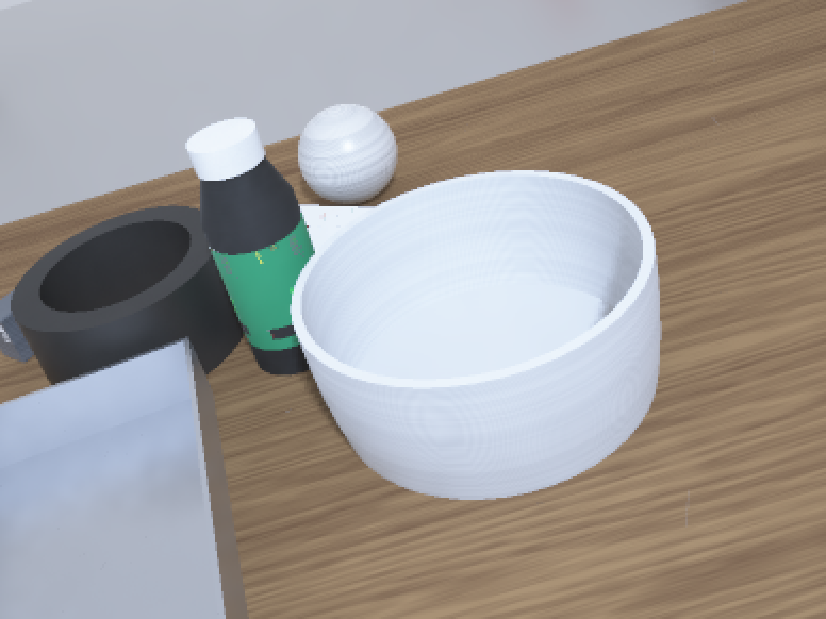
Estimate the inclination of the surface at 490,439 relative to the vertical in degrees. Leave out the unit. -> 4
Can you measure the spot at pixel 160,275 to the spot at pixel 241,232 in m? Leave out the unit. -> 0.133
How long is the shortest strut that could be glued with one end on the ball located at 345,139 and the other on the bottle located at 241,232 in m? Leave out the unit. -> 0.085
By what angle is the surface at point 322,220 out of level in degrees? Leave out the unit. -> 0
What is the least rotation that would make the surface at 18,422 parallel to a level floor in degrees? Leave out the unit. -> 90
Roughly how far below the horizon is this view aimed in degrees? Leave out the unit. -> 35
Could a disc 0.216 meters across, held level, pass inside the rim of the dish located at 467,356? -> nope
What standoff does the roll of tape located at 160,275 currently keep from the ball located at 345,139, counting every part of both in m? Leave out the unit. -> 0.068
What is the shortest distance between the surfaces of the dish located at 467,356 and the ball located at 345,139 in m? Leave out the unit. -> 0.094
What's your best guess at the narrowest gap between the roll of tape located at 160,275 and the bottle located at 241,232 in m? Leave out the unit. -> 0.012
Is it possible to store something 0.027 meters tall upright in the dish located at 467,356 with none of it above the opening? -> yep
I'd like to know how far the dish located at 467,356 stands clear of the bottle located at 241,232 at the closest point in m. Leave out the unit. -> 0.010
